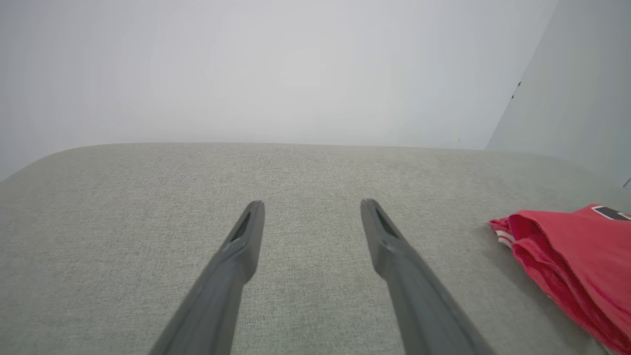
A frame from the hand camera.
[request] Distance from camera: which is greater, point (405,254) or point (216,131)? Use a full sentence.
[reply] Of point (405,254) and point (216,131), the one with the larger depth is point (216,131).
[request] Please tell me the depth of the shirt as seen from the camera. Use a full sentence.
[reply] The image puts the shirt at a depth of 0.190m.
